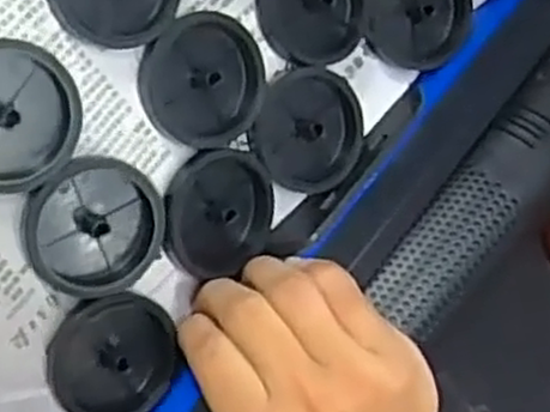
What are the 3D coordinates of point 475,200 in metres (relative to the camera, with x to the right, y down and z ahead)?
(0.083, -0.002, 0.371)

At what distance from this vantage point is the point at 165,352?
14.24 inches

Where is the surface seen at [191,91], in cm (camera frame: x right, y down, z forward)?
(-3.4, -4.6, 34.8)

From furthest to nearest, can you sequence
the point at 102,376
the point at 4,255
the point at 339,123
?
1. the point at 339,123
2. the point at 102,376
3. the point at 4,255

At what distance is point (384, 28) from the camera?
399mm

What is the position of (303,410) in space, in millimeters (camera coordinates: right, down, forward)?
(10, 73, 318)

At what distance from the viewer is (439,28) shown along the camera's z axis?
1.348ft

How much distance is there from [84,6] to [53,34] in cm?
1.7

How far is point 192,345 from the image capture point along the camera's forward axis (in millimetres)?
336

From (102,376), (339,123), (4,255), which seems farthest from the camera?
(339,123)

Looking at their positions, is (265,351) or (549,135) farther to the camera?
(549,135)

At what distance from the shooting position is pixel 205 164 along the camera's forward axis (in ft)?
1.170

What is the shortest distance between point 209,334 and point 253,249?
49 mm

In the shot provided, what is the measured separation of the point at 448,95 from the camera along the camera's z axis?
0.393m

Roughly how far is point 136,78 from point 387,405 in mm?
157

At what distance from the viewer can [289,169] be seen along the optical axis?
1.257ft

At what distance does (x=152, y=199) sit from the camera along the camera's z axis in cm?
33.5

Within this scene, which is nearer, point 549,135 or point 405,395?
point 405,395

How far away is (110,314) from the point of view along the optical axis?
347 mm

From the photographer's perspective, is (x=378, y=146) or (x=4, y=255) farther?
(x=378, y=146)

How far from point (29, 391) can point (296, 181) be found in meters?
0.143

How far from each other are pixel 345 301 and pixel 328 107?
0.093 m

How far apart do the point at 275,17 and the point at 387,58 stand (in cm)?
6.4
